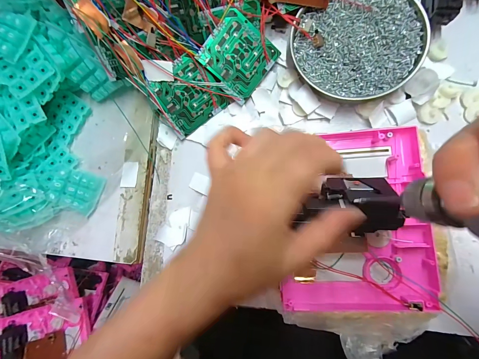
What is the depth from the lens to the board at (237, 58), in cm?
27.9
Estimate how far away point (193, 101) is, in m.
0.28
